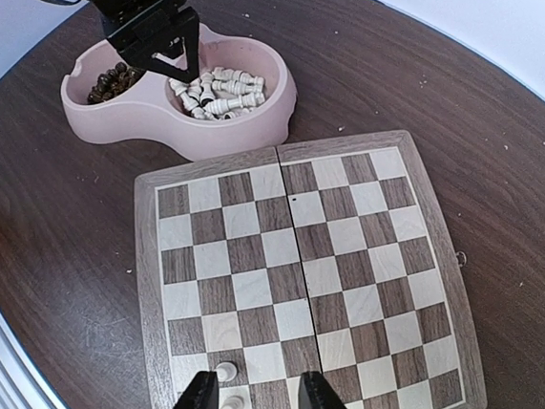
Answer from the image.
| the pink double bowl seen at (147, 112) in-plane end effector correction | left by 114 mm / up by 58 mm |
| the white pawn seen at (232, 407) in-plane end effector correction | left by 18 mm / down by 142 mm |
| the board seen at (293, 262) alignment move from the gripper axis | right by 31 mm / down by 55 mm |
